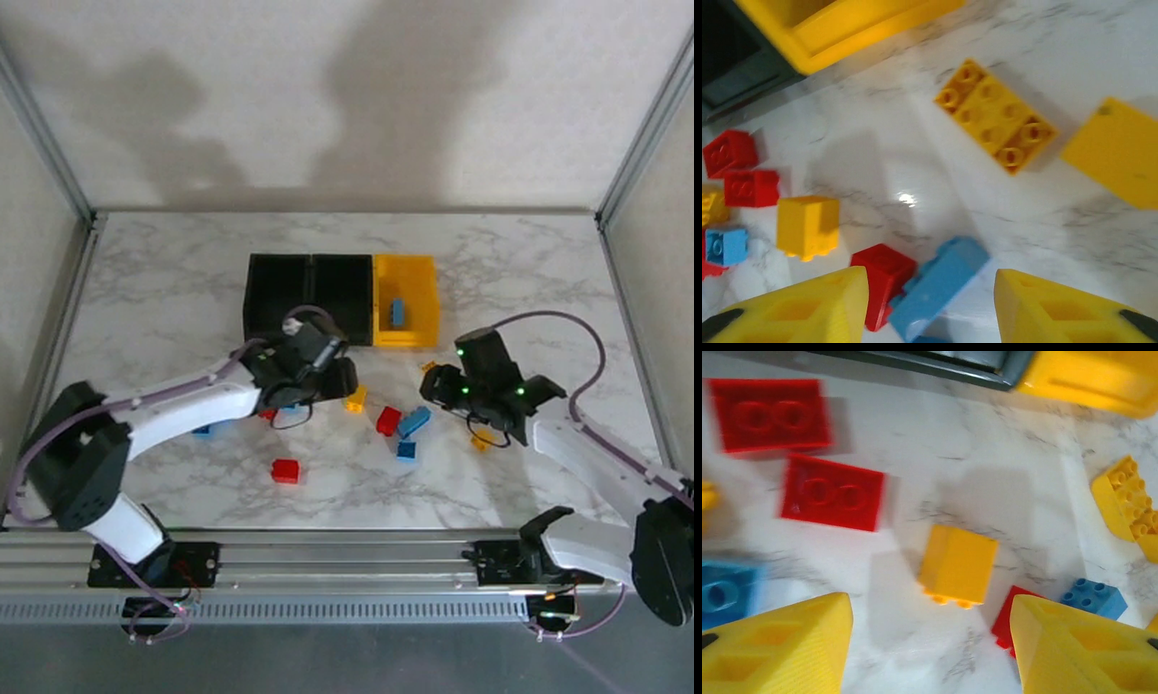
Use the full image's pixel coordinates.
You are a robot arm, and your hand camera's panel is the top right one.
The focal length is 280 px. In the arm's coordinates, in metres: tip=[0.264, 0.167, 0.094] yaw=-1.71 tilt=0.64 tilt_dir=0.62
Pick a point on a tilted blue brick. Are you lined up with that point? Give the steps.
Tilted blue brick: pixel (940, 285)
Spot straight below the gripper: (995, 237)
Error right in the image ≈ -0.021 m
Error up in the image ≈ -0.022 m
Image right, in the arm's axes = (cos(yaw), sin(yaw)) = (cos(-1.71), sin(-1.71)) = (-0.139, -0.990)
Image up, in the arm's axes = (-sin(yaw), cos(yaw)) = (0.990, -0.139)
Move = error right * image right + error up * image up = -0.021 * (-0.139, -0.990) + (-0.022) * (0.990, -0.139) = (-0.019, 0.024) m
New position = tip + move = (0.264, 0.167) + (-0.019, 0.024) = (0.245, 0.191) m
Distance to move = sqrt((-0.019)^2 + 0.024^2) = 0.031 m
Lined up (within 0.02 m)? 0.031 >= 0.02, so no
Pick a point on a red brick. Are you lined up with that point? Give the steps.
Red brick: pixel (884, 275)
Spot straight below the gripper: (995, 237)
Error right in the image ≈ -0.057 m
Error up in the image ≈ -0.022 m
Image right, in the arm's axes = (cos(yaw), sin(yaw)) = (cos(-1.71), sin(-1.71)) = (-0.139, -0.990)
Image up, in the arm's axes = (-sin(yaw), cos(yaw)) = (0.990, -0.139)
Move = error right * image right + error up * image up = -0.057 * (-0.139, -0.990) + (-0.022) * (0.990, -0.139) = (-0.014, 0.059) m
New position = tip + move = (0.264, 0.167) + (-0.014, 0.059) = (0.250, 0.226) m
Distance to move = sqrt((-0.014)^2 + 0.059^2) = 0.061 m
Lined up (within 0.02 m)? 0.061 >= 0.02, so no
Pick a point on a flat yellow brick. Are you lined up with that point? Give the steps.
Flat yellow brick: pixel (994, 114)
Spot straight below the gripper: (995, 237)
Error right in the image ≈ 0.006 m
Error up in the image ≈ 0.068 m
Image right, in the arm's axes = (cos(yaw), sin(yaw)) = (cos(-1.71), sin(-1.71)) = (-0.139, -0.990)
Image up, in the arm's axes = (-sin(yaw), cos(yaw)) = (0.990, -0.139)
Move = error right * image right + error up * image up = 0.006 * (-0.139, -0.990) + 0.068 * (0.990, -0.139) = (0.066, -0.015) m
New position = tip + move = (0.264, 0.167) + (0.066, -0.015) = (0.330, 0.152) m
Distance to move = sqrt(0.066^2 + (-0.015)^2) = 0.068 m
Lined up (within 0.02 m)? 0.068 >= 0.02, so no
